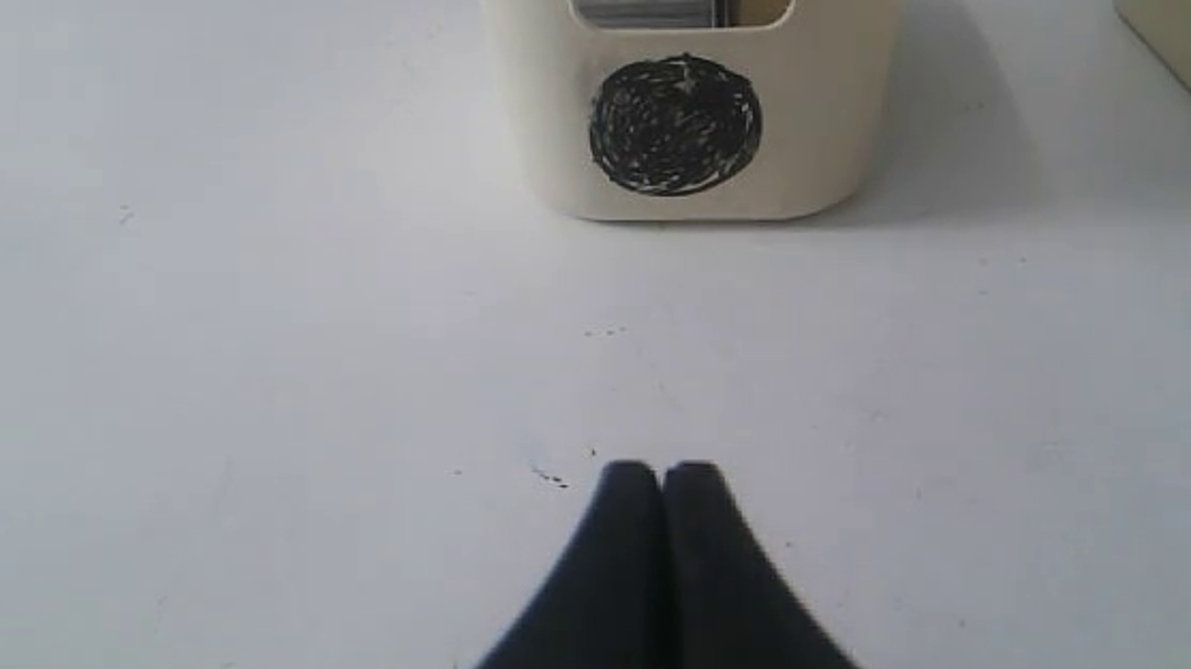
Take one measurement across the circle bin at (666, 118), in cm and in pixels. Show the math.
Physical span ≈ 15.7 cm
Opposite edges: (482, 7), (899, 7)
Span in pixels = 899 − 482 = 417 px
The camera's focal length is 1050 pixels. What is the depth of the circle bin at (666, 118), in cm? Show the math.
Depth = focal length × physical span / span in pixels = 1050 × 15.7 / 417 = 39.5 cm
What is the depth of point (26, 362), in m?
0.385
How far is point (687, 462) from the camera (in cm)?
32.5
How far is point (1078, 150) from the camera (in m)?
0.479
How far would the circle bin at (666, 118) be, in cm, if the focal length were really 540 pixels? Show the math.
Depth = focal length × physical span / span in pixels = 540 × 15.7 / 417 = 20.3 cm
